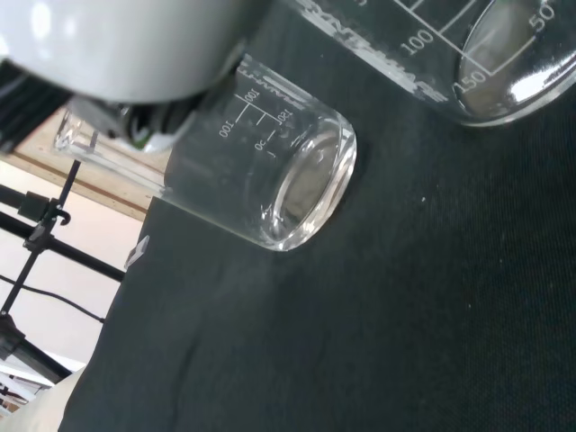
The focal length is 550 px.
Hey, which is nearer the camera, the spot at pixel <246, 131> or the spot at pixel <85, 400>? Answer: spot at pixel <246, 131>
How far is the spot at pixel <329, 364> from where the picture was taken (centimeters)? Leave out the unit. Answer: 16.3
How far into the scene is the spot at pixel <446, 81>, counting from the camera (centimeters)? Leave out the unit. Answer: 13.6
